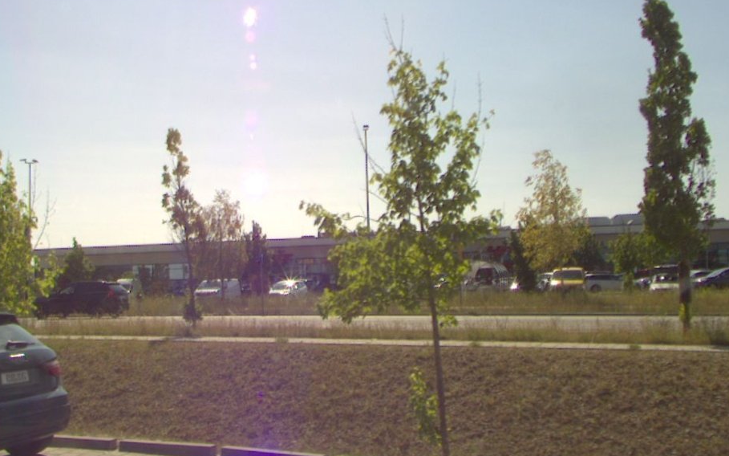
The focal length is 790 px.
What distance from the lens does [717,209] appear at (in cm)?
1782

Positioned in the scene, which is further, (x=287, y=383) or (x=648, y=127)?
(x=648, y=127)

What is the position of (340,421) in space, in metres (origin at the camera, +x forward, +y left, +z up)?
(13.42, 0.42, -3.18)

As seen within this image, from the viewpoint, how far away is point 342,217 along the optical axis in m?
11.5

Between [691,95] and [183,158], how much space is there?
1284 cm

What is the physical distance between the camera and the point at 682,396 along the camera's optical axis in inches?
499

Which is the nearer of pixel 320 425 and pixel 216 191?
pixel 320 425

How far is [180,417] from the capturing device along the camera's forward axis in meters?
14.0

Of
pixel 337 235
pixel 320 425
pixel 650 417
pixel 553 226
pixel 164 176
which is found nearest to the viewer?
pixel 337 235

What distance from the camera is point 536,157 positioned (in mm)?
39845

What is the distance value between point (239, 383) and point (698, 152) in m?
10.7

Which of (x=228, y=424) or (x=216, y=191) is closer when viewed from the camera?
(x=228, y=424)

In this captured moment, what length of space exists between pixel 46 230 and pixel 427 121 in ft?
24.7

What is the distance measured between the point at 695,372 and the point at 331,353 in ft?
20.5

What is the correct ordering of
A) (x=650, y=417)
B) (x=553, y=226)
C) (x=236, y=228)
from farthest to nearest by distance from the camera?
(x=236, y=228) > (x=553, y=226) > (x=650, y=417)

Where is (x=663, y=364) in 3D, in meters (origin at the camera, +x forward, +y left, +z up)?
(13.47, -4.78, -2.15)

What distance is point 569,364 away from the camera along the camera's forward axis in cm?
1398

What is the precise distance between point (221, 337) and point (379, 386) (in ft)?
21.6

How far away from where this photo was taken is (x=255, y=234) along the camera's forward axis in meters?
49.3

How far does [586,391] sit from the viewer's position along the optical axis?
43.2 ft

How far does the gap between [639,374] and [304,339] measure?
25.7ft

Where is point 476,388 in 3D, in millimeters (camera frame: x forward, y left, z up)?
(13753, -1887, -2659)

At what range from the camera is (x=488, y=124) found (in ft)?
33.6
